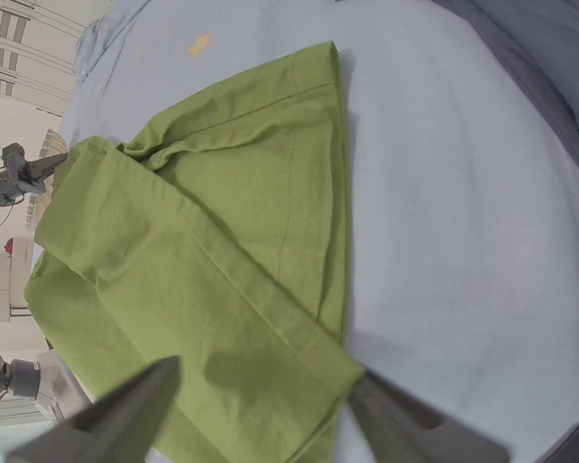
Am I right that the point at 397,215 is closer to the camera than the point at 190,38, or not? True or false? true
Am I right that the point at 339,269 is closer to the camera than the point at 69,222, or not? True or false? true
How far into the scene is the point at 330,434, counting from the camera? [centimeters] Leave out the unit. 7.9
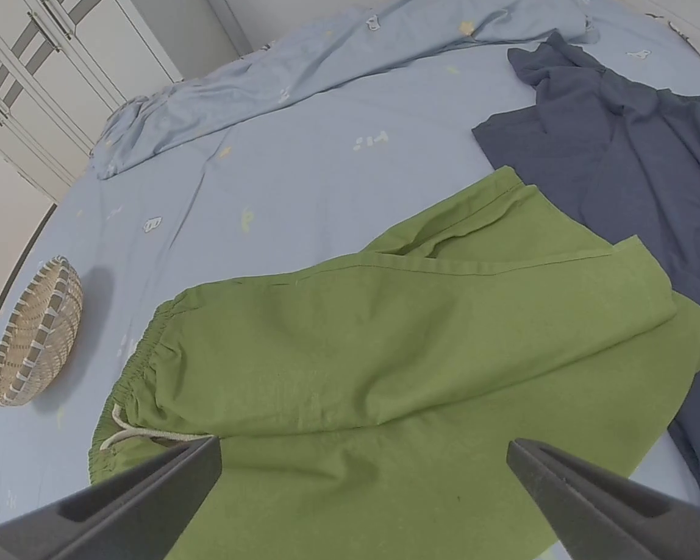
Am I right that the point at 526,372 is closer to the camera than the point at 148,334, or not? True or false? true
Am I right that the point at 321,521 is closer to the camera than the point at 122,380, or not? True or false? true
How far into the scene is the point at 558,88, counting from the camera? [centimeters] Leave out the unit. 32.5
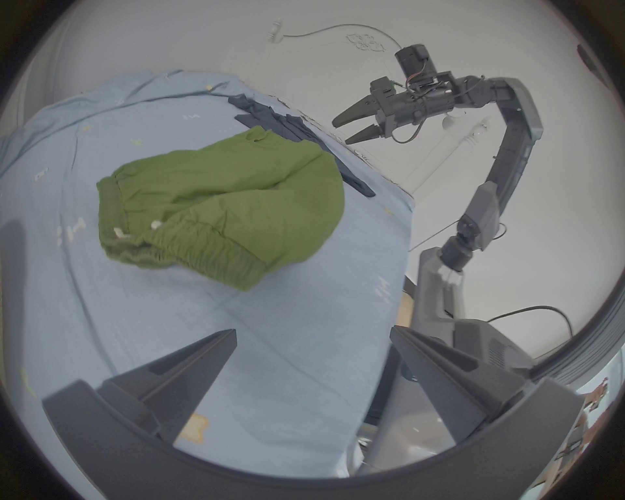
Am I right that the point at 250,312 is closer to the camera than the point at 200,221, or not? True or false? false
Am I right that the point at 247,312 is closer to the camera than the point at 329,164, or not? True or false? true
How far into the scene is the point at 374,104, counting from the camera? [centimeters] Leave out the unit. 19.1
